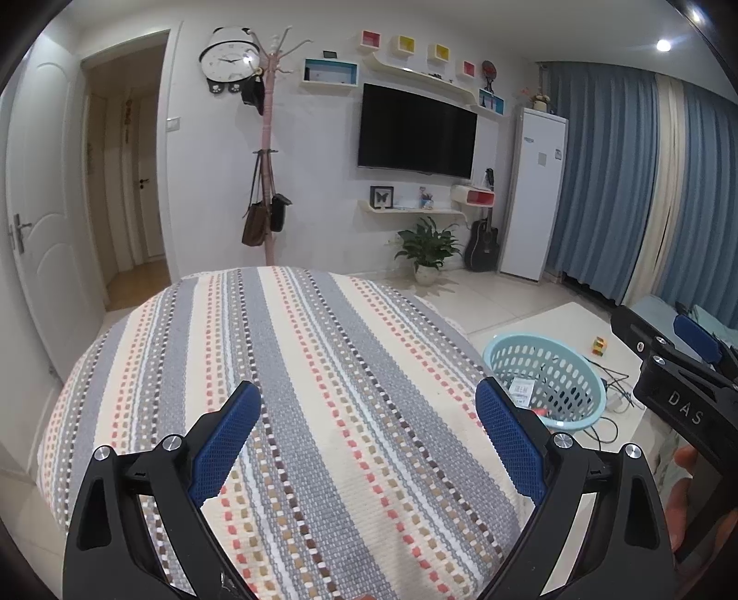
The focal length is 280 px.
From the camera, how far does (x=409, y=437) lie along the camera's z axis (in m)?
0.24

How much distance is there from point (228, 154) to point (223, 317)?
1545 mm

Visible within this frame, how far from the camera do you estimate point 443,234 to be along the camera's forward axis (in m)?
2.38

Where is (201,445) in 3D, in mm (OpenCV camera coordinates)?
(-50, 42, 66)

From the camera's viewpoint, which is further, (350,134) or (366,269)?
(366,269)

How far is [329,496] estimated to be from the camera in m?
0.19

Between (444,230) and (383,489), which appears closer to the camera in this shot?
(383,489)

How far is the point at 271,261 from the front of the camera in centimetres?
165.8

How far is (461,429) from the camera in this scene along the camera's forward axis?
0.828ft

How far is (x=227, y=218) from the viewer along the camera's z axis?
5.234 ft

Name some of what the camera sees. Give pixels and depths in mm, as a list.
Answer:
- striped cover (286,369): 307 mm
- light blue perforated basket (561,369): 512 mm

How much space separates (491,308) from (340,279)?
181.7 centimetres

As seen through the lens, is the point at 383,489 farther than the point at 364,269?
No

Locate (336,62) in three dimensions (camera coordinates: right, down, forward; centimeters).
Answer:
(-21.3, -158.2, 133.0)

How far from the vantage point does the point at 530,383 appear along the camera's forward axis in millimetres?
535

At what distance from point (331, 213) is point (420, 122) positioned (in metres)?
0.97

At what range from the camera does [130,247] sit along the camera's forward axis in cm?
225.3

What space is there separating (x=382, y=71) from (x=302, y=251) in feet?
4.81
